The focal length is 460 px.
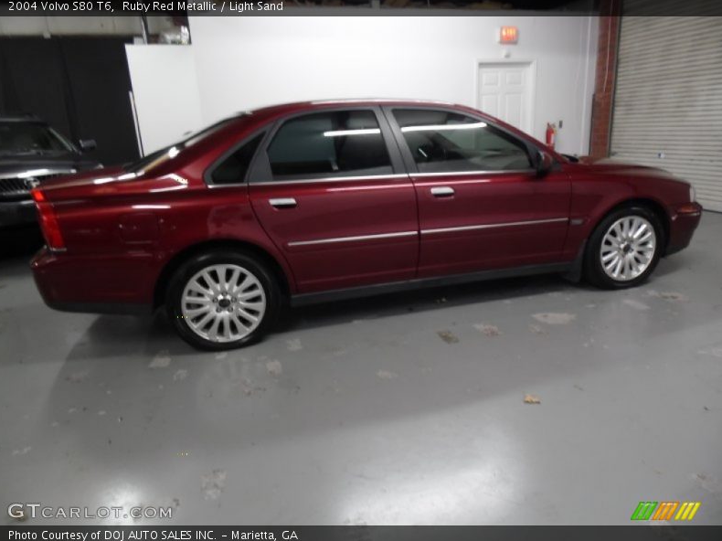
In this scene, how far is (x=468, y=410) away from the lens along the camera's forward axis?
2107 millimetres

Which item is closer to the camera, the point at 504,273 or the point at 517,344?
the point at 517,344

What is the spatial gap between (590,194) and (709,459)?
1913mm

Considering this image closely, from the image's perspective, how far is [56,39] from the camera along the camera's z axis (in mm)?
8371

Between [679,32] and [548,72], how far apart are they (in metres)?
1.77

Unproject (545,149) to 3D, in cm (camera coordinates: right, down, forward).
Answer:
(125, -82, 310)

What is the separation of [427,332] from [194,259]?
148cm

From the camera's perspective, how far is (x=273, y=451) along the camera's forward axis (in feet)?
6.19

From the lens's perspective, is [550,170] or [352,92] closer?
[550,170]

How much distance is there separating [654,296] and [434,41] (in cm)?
509

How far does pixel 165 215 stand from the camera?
8.02 ft

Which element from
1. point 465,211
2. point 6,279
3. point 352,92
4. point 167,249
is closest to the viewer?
point 167,249

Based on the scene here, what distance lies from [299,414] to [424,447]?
605 millimetres

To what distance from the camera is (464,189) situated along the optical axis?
2.92m

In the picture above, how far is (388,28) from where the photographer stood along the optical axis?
6.54 meters

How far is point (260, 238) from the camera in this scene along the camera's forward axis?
2.62m

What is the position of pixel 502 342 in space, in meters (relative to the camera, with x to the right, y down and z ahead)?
(0.85, 0.43, 2.74)

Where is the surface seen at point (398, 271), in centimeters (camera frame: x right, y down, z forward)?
(24, 1, 296)

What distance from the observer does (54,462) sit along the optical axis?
1.87m

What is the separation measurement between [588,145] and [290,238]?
281 inches

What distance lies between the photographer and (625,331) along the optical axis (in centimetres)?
281

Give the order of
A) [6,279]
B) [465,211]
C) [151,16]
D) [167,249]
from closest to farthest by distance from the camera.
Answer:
1. [167,249]
2. [465,211]
3. [6,279]
4. [151,16]

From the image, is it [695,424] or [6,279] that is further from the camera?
[6,279]
